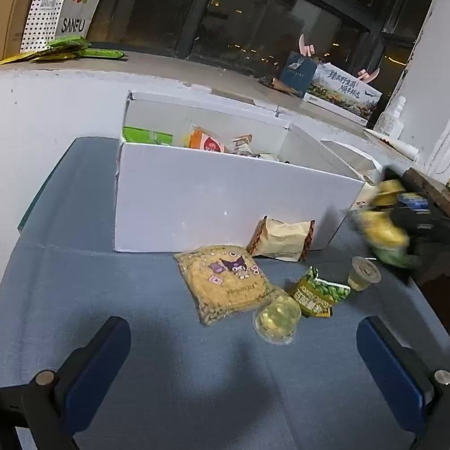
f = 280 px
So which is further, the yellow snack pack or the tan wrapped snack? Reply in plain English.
Of the yellow snack pack and the tan wrapped snack, the one sitting further away is the tan wrapped snack.

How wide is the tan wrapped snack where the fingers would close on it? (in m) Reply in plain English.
The tan wrapped snack is roughly 0.048 m across.

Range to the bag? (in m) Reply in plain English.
Seen from the camera, the bag lies at a depth of 0.236 m.

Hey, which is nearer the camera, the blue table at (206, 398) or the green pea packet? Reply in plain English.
Between the blue table and the green pea packet, the one that comes first in depth is the blue table.

